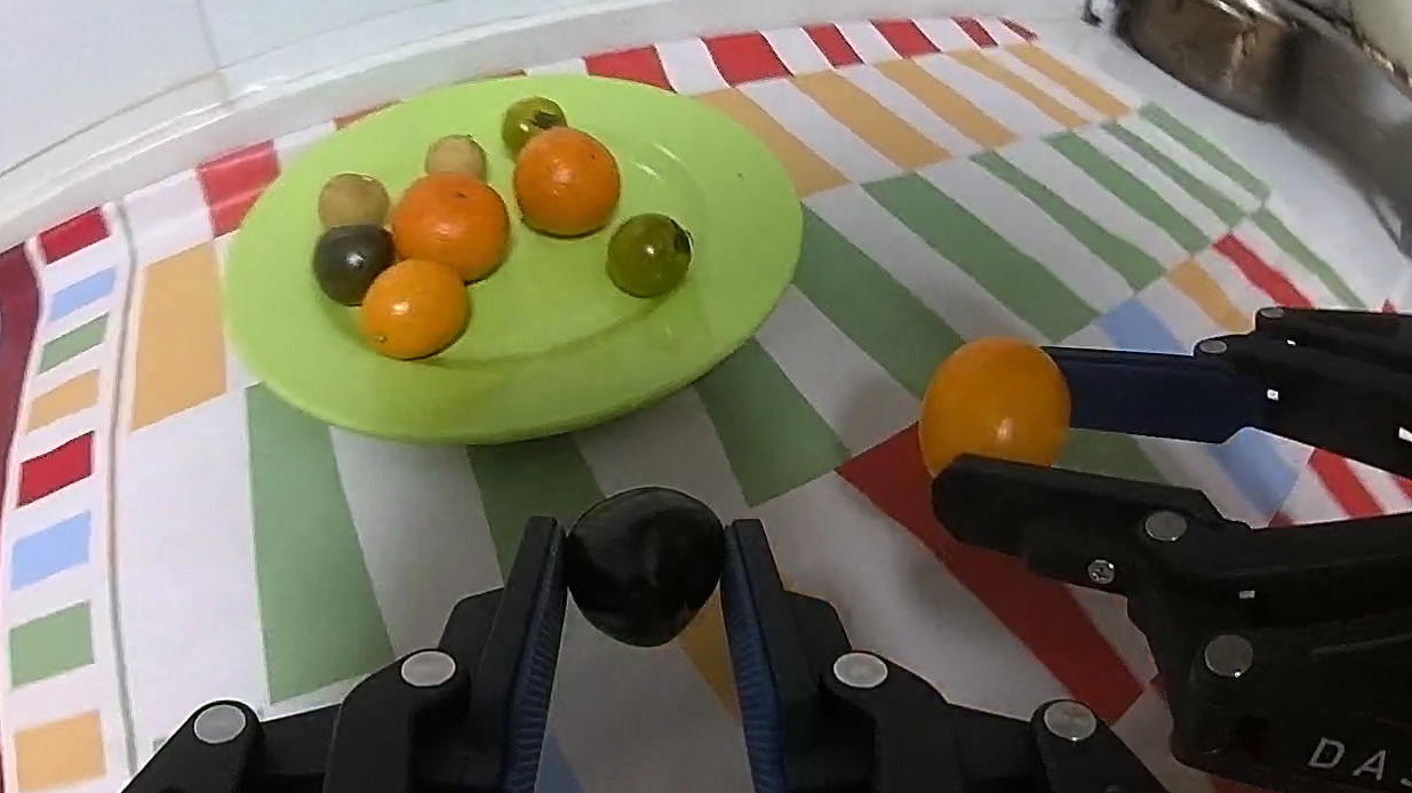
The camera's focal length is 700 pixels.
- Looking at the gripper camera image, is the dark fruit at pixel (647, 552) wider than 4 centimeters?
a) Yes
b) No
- b) No
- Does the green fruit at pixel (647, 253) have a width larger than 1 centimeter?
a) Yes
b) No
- a) Yes
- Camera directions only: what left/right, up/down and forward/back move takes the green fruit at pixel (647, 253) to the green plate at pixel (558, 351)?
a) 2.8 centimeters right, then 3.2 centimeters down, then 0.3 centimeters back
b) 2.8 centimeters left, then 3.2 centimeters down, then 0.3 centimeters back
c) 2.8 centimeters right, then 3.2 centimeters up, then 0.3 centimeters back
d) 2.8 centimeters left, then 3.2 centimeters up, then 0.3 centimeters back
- b) 2.8 centimeters left, then 3.2 centimeters down, then 0.3 centimeters back
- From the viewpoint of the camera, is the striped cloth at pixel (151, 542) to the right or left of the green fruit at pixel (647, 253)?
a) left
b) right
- a) left
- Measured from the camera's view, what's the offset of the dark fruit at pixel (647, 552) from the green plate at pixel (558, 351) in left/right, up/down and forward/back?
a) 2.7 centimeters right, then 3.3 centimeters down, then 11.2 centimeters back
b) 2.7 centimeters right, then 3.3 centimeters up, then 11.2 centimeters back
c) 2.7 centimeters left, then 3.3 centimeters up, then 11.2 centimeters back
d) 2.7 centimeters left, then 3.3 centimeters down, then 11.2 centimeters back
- a) 2.7 centimeters right, then 3.3 centimeters down, then 11.2 centimeters back
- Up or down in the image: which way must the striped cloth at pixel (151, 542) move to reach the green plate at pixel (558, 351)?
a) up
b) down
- a) up
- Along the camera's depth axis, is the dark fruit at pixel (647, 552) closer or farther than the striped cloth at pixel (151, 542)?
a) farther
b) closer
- b) closer
